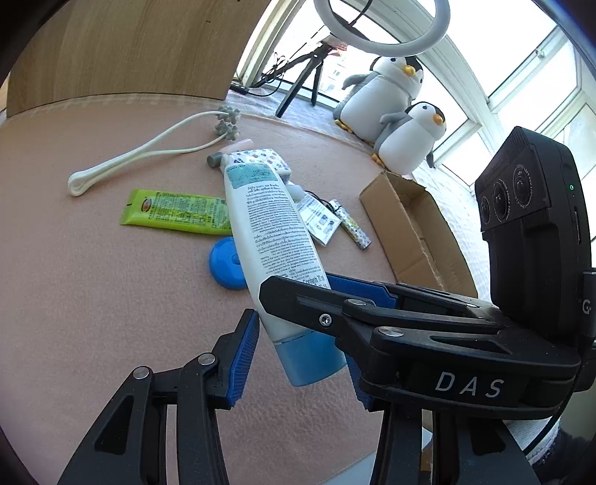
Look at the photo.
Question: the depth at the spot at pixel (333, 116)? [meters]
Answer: That's 0.538 m.

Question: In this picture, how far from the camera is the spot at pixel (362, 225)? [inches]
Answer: 13.4 in from the camera.

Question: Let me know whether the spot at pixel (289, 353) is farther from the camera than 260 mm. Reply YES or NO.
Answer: NO

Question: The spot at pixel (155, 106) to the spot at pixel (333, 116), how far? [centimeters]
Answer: I'd say 44.9 cm.

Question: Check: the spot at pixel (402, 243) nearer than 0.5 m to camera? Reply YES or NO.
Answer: YES

